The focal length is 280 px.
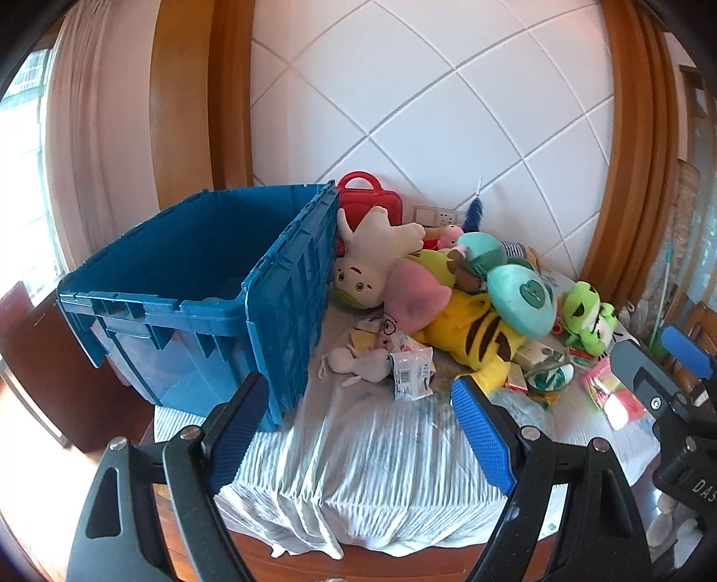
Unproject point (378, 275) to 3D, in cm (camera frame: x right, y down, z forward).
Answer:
(4.9, -6.2, 62.6)

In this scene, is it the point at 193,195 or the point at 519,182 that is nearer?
the point at 193,195

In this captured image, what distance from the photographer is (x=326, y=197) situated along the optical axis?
56.1 cm

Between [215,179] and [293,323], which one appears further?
[215,179]

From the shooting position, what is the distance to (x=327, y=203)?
54.1 centimetres

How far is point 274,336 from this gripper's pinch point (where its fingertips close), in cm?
16.6

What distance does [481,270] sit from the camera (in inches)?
19.82

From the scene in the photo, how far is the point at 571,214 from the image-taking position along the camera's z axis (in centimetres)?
89.0

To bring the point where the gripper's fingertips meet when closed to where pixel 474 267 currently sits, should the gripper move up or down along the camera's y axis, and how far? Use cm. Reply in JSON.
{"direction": "up", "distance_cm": 10.3}

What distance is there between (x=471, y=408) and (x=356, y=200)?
0.85m

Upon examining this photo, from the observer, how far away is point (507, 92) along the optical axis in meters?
0.67

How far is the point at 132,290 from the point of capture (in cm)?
42.6

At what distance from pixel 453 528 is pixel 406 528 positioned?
0.10m

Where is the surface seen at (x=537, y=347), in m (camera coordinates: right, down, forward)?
(0.412, 0.104, 0.527)

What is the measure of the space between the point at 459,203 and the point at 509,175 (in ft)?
0.79

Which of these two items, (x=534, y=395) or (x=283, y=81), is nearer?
(x=534, y=395)

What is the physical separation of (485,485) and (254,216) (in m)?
0.85

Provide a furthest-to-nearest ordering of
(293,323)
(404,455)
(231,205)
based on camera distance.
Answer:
(231,205)
(404,455)
(293,323)

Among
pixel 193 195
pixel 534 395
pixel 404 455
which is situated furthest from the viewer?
pixel 193 195

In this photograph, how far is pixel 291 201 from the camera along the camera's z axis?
71.6 cm

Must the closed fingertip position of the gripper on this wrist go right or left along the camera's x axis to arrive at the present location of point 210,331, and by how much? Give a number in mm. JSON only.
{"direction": "left", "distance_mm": 140}

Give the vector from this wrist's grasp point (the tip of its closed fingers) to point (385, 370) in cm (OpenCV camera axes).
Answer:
(5.2, 9.2, 37.3)

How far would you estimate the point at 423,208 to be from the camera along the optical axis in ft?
3.21

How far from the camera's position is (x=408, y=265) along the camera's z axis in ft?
1.71

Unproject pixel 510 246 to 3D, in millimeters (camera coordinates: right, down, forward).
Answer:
(542, -198, 855)

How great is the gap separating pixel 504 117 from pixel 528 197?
33.5cm

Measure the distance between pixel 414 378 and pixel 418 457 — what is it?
0.14 m
